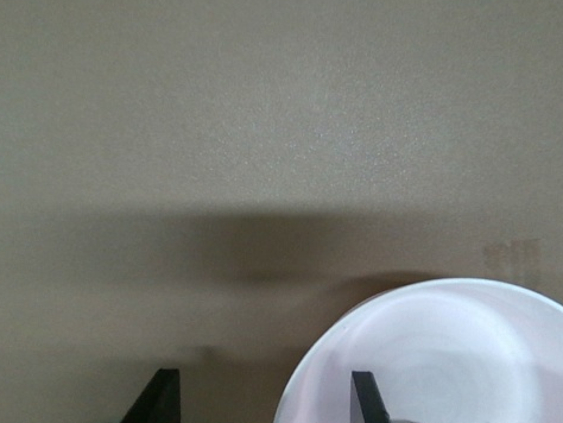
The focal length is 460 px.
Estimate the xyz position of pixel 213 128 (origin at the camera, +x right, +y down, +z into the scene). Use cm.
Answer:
(-2.7, -3.3, 18.4)

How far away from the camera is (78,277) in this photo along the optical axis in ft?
0.62

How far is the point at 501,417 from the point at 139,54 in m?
0.21

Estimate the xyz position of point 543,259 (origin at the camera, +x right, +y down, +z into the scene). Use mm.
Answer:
(106, 19, 182)

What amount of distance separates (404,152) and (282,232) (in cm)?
5.8

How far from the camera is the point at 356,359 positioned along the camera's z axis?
0.18m

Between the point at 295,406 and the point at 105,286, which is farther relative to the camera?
the point at 105,286

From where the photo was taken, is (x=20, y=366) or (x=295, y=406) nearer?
(x=295, y=406)

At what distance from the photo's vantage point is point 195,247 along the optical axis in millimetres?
188

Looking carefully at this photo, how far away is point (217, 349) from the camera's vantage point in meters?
0.19

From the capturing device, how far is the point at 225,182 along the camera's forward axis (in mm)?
185

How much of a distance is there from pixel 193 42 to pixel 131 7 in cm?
2.8

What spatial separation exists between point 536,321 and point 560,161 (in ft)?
0.22

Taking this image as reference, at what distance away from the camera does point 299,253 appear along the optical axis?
186 mm

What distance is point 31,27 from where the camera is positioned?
0.18 meters

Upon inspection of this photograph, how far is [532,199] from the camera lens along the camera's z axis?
0.18 m

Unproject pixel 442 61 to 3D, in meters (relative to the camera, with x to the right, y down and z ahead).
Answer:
(0.063, -0.059, 0.179)

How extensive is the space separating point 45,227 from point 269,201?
0.302ft

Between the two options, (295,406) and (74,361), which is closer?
(295,406)

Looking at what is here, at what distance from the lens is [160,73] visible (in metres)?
0.18

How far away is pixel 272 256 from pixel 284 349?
39mm
